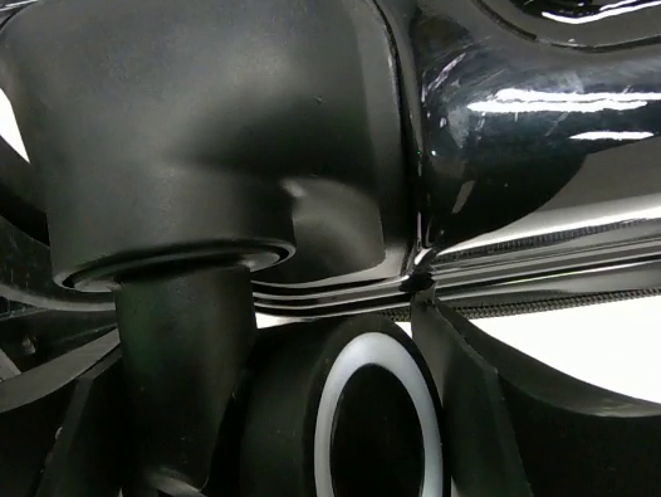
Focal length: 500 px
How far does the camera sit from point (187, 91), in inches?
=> 3.0
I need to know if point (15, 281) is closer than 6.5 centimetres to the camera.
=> No
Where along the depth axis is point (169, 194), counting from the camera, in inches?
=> 3.2
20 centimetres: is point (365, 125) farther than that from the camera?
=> No
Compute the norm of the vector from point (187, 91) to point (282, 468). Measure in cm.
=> 6.3
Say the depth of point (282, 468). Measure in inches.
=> 3.3
